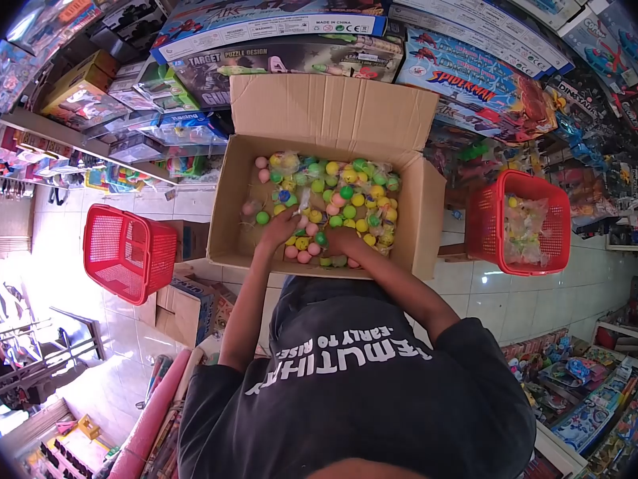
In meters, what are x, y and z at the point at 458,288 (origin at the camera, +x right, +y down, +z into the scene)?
(0.880, 0.311, 1.355)

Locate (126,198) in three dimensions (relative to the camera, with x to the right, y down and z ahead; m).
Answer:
(-1.423, -0.304, 1.388)

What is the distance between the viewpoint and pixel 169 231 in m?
0.794

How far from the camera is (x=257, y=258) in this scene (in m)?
0.483

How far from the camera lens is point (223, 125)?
68.6 cm

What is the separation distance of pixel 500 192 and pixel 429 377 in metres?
0.548

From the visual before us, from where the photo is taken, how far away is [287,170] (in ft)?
2.127

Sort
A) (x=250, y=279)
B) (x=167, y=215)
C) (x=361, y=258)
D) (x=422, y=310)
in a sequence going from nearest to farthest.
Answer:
(x=422, y=310)
(x=250, y=279)
(x=361, y=258)
(x=167, y=215)

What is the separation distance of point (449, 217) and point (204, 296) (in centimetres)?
148.2

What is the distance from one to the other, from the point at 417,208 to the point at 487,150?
19.74 inches

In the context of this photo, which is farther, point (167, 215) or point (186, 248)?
point (167, 215)

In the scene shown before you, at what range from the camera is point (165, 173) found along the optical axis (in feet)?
4.290

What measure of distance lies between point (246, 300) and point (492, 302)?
1.690 metres

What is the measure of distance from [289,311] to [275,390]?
25.9 cm

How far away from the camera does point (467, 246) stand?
0.750 meters

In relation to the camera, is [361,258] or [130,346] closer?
[361,258]

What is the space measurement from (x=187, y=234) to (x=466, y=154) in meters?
1.130

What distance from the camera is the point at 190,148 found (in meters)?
1.133

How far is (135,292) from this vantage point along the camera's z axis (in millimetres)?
672

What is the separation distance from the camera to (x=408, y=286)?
430 millimetres

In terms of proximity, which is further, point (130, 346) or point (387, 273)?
point (130, 346)

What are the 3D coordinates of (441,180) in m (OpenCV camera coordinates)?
(0.328, -0.158, 0.586)

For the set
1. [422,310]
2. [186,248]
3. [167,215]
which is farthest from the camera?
[167,215]
